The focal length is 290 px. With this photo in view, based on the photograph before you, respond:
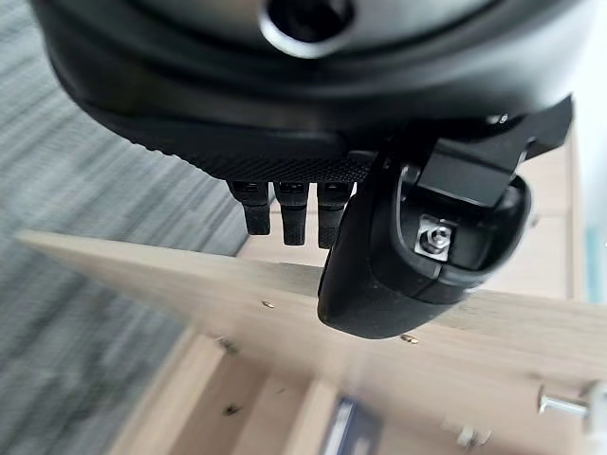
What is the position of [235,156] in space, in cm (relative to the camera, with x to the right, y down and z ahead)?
(-2.0, -2.0, 7.1)

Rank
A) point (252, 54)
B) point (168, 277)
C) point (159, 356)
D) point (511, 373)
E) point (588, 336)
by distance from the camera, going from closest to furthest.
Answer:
1. point (252, 54)
2. point (588, 336)
3. point (511, 373)
4. point (168, 277)
5. point (159, 356)

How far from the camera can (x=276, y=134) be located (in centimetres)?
6.2

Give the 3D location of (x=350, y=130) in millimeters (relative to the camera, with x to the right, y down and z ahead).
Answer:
(7, -23, 61)

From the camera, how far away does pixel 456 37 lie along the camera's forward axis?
4.5cm

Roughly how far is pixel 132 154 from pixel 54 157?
0.482ft

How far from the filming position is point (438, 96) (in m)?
0.052

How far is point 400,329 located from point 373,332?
0.034ft

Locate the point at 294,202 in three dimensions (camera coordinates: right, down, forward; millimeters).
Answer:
(-11, -18, 140)

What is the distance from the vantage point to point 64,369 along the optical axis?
0.592 meters

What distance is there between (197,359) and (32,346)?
1.004 ft

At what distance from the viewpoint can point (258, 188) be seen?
11.9cm

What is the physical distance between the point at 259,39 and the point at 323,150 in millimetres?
25

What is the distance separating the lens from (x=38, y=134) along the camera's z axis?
54.7 centimetres

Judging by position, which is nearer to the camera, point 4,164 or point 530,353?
point 530,353

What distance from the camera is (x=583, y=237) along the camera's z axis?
476 mm

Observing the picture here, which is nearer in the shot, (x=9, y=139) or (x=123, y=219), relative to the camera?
(x=9, y=139)

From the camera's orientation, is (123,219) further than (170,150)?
Yes

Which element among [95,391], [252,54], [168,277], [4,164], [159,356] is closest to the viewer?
[252,54]

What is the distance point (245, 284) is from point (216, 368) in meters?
0.581

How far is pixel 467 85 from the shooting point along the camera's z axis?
5.0cm

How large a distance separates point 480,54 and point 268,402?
692 millimetres

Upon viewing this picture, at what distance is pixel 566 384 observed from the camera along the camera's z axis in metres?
0.118
